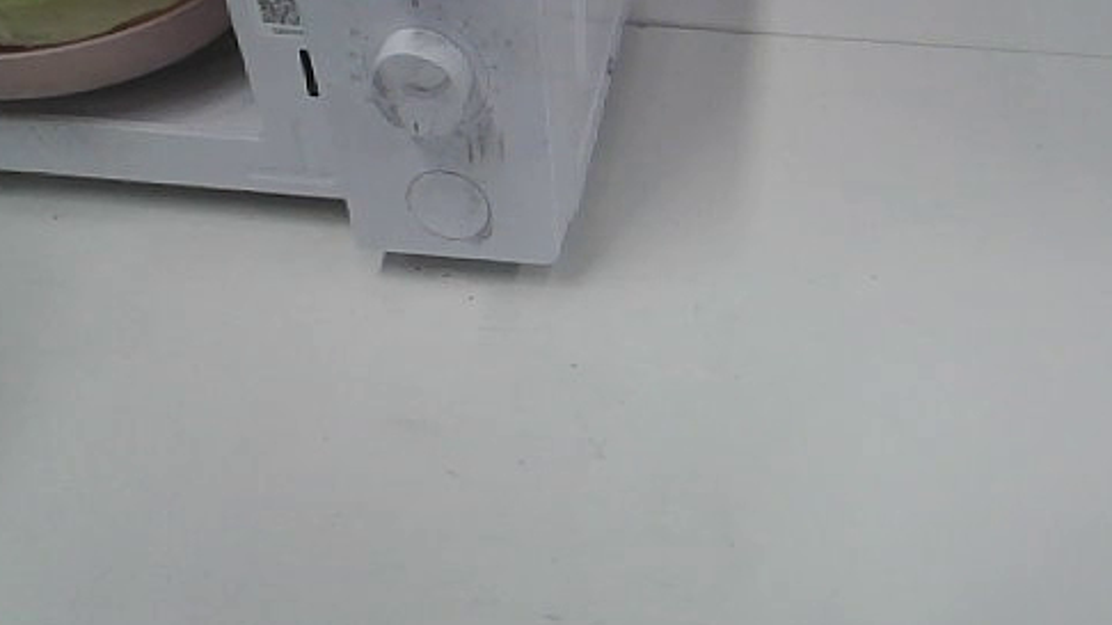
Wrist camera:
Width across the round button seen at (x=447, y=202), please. 3.5 centimeters.
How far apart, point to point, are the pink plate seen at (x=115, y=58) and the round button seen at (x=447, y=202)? 16.8 centimeters.
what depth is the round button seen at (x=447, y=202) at 49.7 centimeters.
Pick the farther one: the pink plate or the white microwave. The pink plate.
